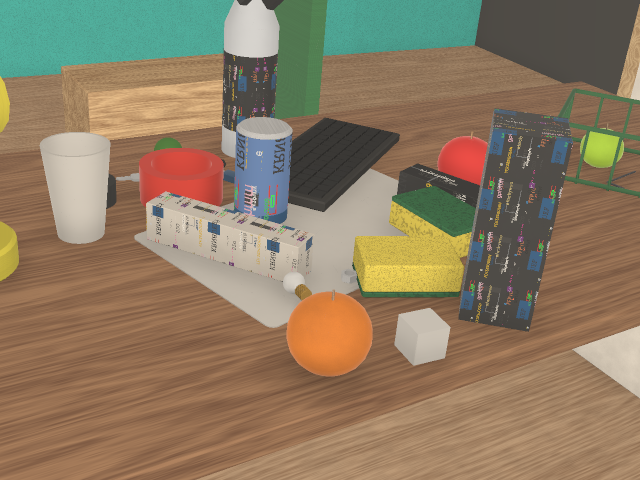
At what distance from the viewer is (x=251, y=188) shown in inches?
38.10

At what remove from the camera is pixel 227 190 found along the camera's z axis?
1.090 metres

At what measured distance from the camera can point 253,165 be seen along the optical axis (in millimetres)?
954

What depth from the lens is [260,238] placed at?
0.878 m

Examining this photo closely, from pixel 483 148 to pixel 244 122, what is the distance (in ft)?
1.115

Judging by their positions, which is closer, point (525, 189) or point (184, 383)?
point (184, 383)

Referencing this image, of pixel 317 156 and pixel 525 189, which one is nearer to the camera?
pixel 525 189

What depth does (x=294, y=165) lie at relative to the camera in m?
1.143

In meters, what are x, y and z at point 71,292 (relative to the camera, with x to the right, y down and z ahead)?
(-0.254, 0.054, 0.842)

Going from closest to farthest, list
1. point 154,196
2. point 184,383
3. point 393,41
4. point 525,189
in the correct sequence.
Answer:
point 184,383 → point 525,189 → point 154,196 → point 393,41

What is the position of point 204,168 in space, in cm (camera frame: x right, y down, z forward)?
(-15.0, -9.3, 106.7)

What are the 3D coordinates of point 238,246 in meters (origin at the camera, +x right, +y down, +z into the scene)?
(-0.089, 0.007, 0.895)

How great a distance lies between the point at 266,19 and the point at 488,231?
484mm

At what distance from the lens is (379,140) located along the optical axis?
1247 millimetres

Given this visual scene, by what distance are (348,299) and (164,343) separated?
182 mm

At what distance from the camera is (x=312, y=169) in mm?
1129

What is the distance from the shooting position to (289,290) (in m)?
0.860

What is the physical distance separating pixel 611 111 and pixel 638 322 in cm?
72.1

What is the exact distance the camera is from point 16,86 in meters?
3.969

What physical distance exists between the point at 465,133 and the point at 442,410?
0.916m

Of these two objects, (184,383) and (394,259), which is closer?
(184,383)

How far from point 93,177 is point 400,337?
14.86 inches

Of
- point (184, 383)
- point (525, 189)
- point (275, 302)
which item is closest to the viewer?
point (184, 383)
